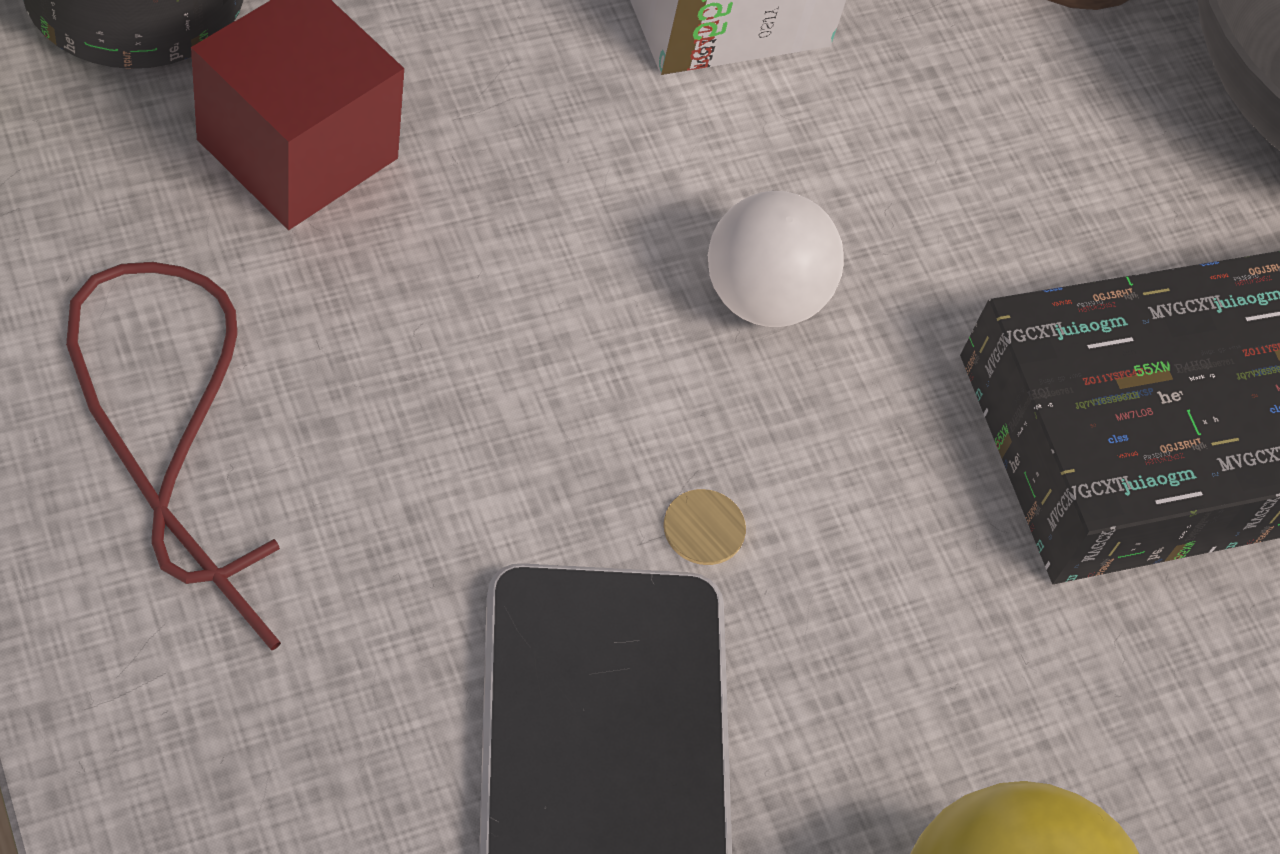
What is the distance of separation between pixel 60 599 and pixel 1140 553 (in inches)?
12.60

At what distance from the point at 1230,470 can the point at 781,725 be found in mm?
157

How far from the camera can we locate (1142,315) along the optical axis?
0.667 m

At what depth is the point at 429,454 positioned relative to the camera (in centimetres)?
64.6

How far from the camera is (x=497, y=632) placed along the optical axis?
0.611 metres

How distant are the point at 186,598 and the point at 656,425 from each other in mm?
153

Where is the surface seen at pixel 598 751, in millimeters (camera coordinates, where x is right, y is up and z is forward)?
(-12, -91, 597)

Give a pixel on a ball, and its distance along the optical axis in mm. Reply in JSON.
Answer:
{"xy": [775, 258], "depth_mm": 653}

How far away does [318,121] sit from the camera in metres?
0.646

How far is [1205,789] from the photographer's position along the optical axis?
24.68 inches

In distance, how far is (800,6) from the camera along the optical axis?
724 mm

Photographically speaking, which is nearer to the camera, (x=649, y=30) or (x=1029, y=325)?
(x=1029, y=325)

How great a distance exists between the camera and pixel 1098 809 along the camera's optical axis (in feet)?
1.834

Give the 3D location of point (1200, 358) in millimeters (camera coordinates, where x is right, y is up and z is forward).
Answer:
(174, 21, 662)

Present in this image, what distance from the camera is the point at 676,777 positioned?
23.49 inches

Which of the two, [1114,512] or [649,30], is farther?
[649,30]

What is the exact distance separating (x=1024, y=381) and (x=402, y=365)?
0.625 feet
